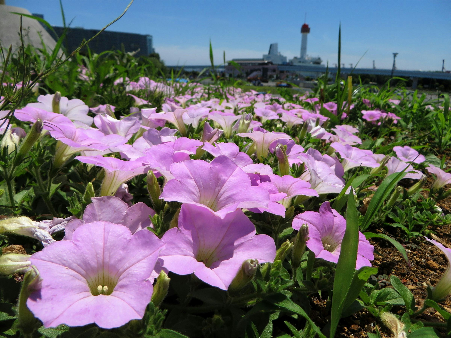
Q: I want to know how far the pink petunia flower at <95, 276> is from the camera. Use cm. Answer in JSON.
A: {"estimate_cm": 17.3}
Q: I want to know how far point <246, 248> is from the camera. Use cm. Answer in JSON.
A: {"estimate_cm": 18.7}
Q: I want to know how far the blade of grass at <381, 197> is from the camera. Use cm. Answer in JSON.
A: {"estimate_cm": 27.7}
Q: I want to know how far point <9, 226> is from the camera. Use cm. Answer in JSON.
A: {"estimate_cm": 20.3}
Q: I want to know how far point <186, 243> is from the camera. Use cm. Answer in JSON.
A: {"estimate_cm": 18.1}
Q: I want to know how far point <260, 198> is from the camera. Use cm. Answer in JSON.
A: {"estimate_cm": 19.4}
